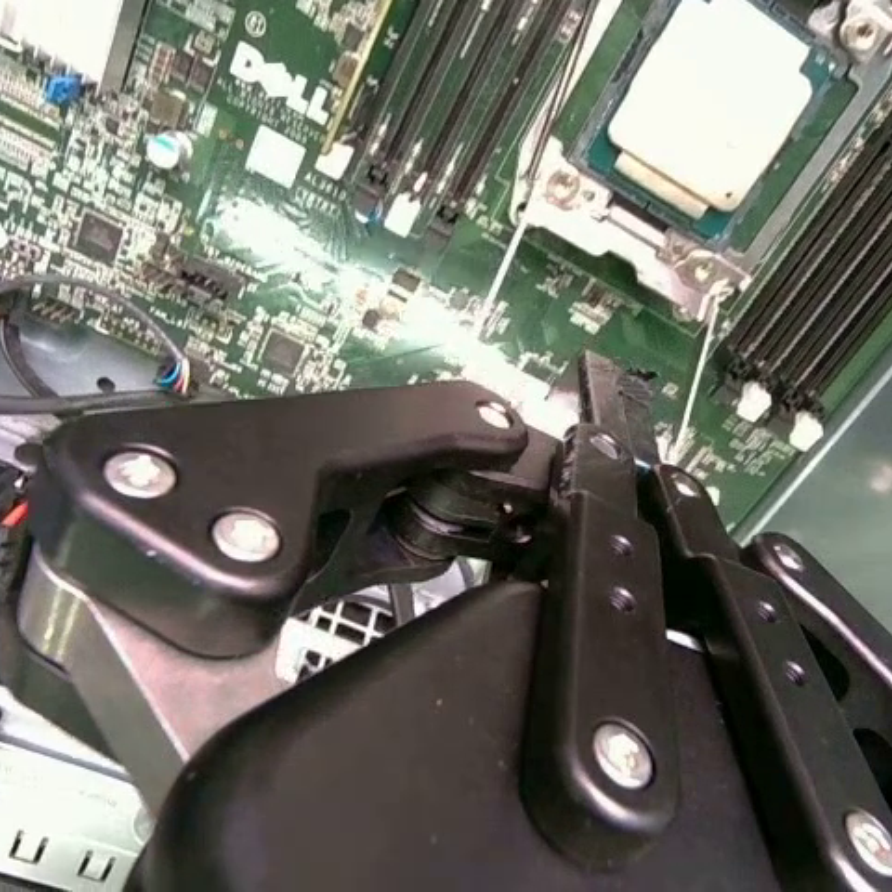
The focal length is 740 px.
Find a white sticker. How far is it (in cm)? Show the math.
Location: (274, 157)
Edges: (251, 145), (300, 167)
Size in pixels = √((300 - 251)² + (167 - 145)²) = 54 px
Actual size ≈ 1.4 cm
Distance = focal length · actual size / size in pixels = 740 · 1.4 / 54 = 19.2 cm
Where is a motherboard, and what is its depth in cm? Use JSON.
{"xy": [348, 194], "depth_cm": 20.5}
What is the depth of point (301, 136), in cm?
19.7
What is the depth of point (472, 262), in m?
0.21
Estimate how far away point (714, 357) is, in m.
0.23
